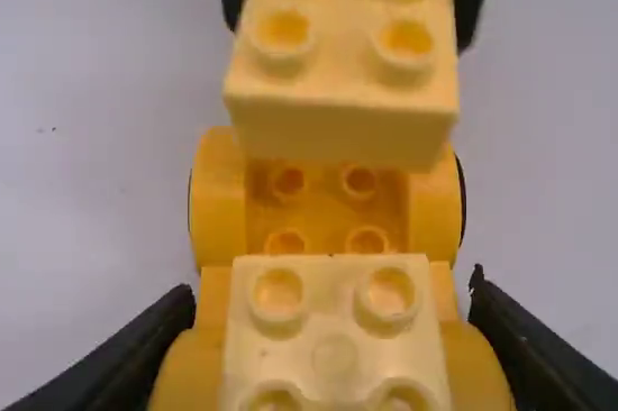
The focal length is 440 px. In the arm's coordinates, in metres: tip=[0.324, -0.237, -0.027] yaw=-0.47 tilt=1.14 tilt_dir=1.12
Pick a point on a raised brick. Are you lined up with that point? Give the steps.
Raised brick: pixel (343, 124)
Going straight down, the gripper lands at: (334, 307)
Offset right in the image ~ 0.003 m
Offset up in the image ~ 0.010 m
Image right, in the arm's axes = (cos(yaw), sin(yaw)) = (cos(-0.47), sin(-0.47)) = (0.892, -0.453)
Image up, in the arm's axes = (-sin(yaw), cos(yaw)) = (0.453, 0.892)
Move = offset right * image right + offset up * image up = 0.003 * (0.892, -0.453) + 0.010 * (0.453, 0.892) = (0.007, 0.008) m
New position = tip + move = (0.324, -0.237) + (0.007, 0.008) = (0.331, -0.229) m
Distance to move = sqrt(0.007**2 + 0.008**2) = 0.011 m
Lined up (within 0.02 m)? 0.011 < 0.02, so yes
